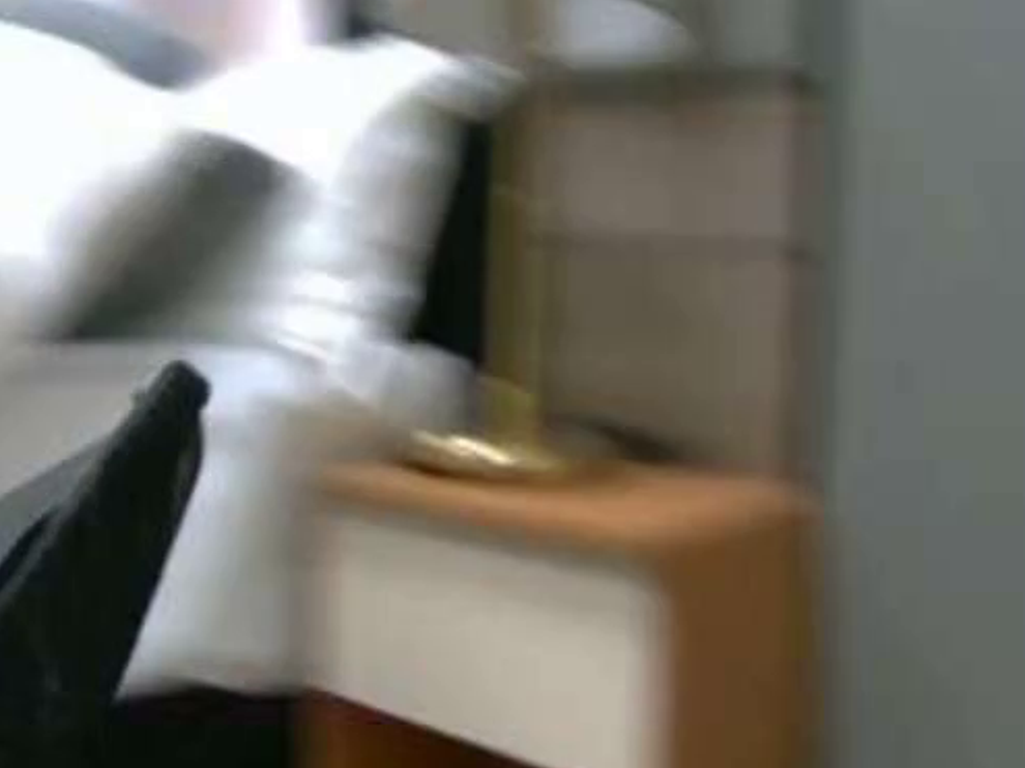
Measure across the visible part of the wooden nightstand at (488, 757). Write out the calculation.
Real size ≈ 47.7 cm
Edges: (302, 755), (804, 763)
Size in the image = sqrt((804 - 302)^2 + (763 - 755)^2) = 502 px
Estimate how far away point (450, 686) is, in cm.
85.9
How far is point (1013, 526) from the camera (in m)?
0.908
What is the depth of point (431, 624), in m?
0.867
